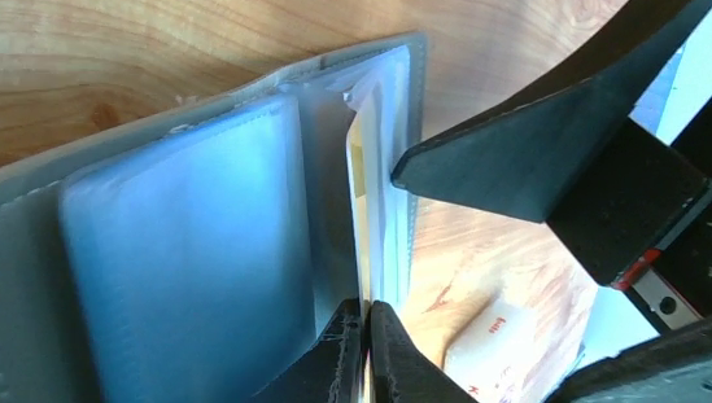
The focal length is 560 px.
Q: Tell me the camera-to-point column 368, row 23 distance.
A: Maybe 16.4 cm.
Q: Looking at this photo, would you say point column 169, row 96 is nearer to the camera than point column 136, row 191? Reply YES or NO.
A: NO
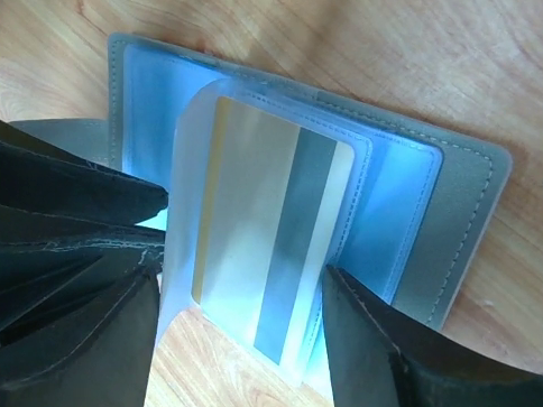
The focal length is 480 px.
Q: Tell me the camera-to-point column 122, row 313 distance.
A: Maybe 10.2 cm.
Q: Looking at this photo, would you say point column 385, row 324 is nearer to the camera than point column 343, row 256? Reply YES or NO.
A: YES
